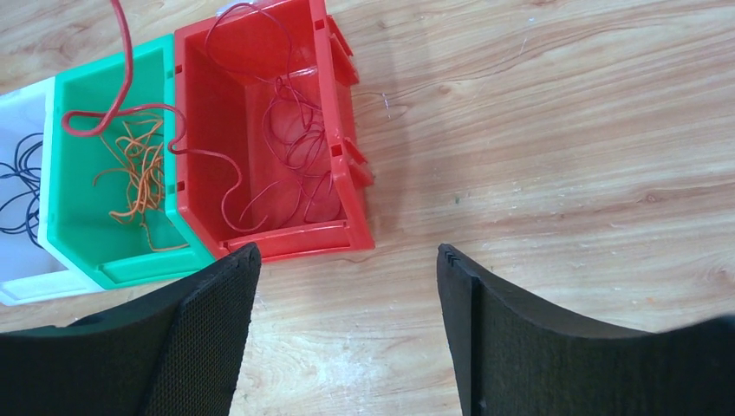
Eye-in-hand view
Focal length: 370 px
Prompt: What's the along-axis gap between the gripper tips and the red bin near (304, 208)? Roughly is fine.
Response: 116 mm

Prompt: Give the horizontal offset in the image from the fingertips to the red bin. Roughly is fine.
Response: left: 43 mm

